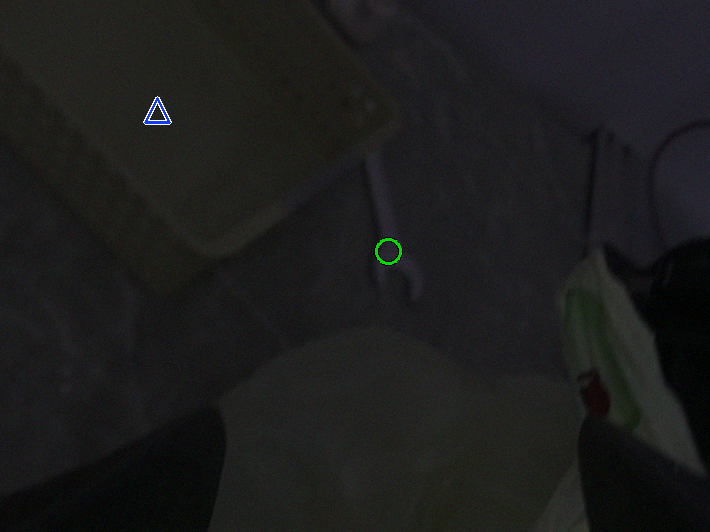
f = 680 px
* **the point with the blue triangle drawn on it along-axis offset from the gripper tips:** 13.2 inches
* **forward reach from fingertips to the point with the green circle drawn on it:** 12.6 inches
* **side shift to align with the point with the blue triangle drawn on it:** Left by 7.2 inches
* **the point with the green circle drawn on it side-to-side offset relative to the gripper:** Left by 1.1 inches
